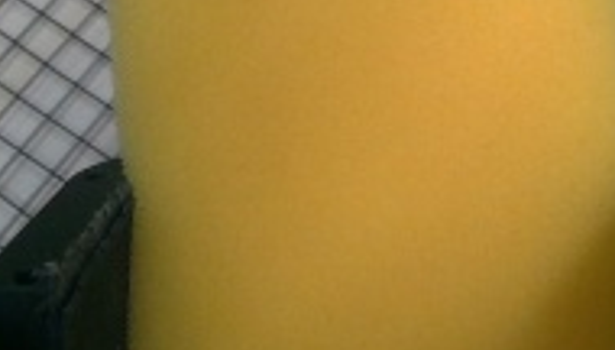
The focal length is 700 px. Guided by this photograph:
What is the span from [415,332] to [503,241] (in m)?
0.014

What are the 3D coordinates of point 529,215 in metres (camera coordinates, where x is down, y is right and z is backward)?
(0.005, 0.025, -0.079)

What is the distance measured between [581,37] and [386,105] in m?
0.025

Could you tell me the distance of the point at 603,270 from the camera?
0.081 m

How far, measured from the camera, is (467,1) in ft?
0.260

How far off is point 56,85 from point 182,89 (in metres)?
0.158

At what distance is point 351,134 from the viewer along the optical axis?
0.079 metres

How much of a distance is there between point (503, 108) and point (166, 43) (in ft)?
0.131

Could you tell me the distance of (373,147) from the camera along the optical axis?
0.259 feet

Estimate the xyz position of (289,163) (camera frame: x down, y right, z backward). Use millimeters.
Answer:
(-1, -2, -80)

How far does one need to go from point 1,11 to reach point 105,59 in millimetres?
39

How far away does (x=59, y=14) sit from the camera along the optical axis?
9.07 inches

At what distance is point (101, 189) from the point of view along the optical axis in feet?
0.278

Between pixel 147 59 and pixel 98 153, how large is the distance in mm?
144

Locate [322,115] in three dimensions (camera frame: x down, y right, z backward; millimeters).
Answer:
(-7, 2, -79)

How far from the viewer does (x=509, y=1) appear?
0.080m

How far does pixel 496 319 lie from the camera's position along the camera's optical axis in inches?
3.08

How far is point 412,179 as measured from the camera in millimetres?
79
